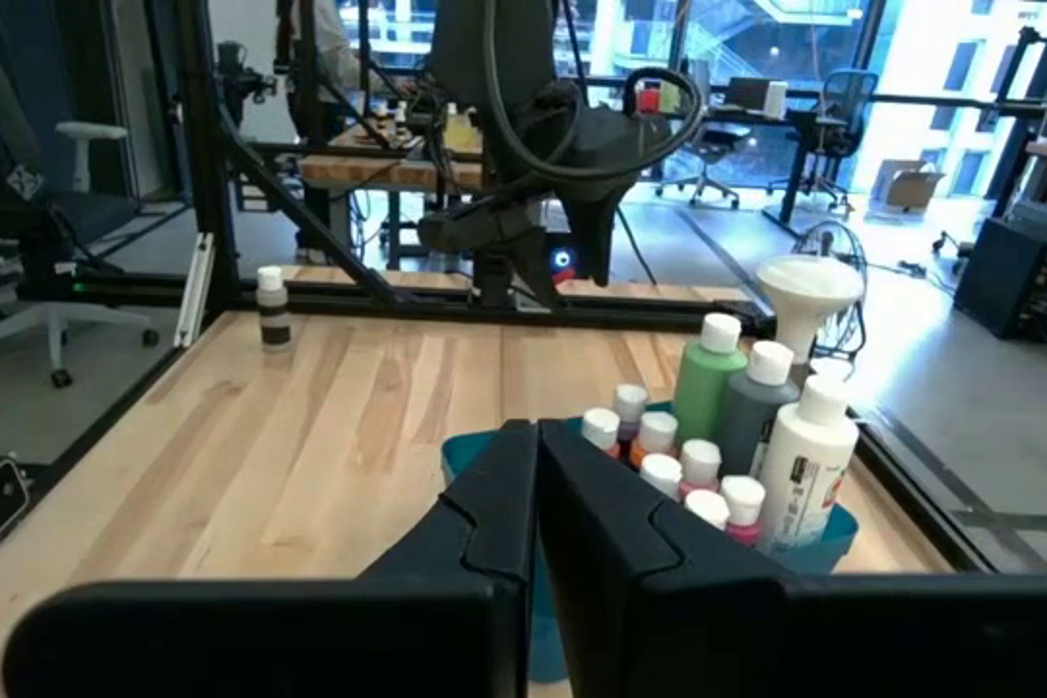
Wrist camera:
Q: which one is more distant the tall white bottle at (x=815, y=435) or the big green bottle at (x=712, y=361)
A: For the tall white bottle at (x=815, y=435) versus the big green bottle at (x=712, y=361), the deeper object is the big green bottle.
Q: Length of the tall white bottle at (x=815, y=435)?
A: Tip to tip, the tall white bottle at (x=815, y=435) measures about 0.115 meters.
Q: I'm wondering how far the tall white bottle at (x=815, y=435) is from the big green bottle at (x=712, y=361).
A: The actual distance between the big green bottle at (x=712, y=361) and the tall white bottle at (x=815, y=435) is close to 0.101 meters.
